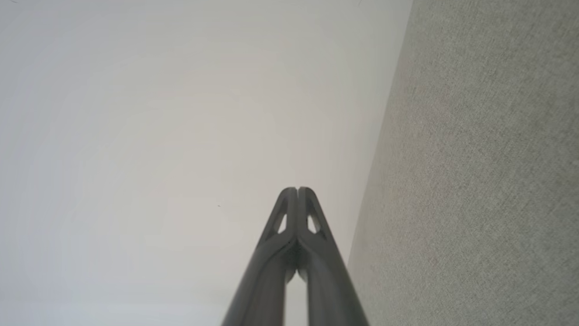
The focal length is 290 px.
**what is distance of point (501, 206) to the camera
Give it in inches. Answer in JSON.**
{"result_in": 6.1}

**I need the actual distance from point (419, 265) to point (452, 68), not the on-screen one. Give it in inches. Answer in JSON.**
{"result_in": 6.4}

**What distance separates point (452, 68) from the camera? Give it in inches. Answer in JSON.**
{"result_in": 7.9}

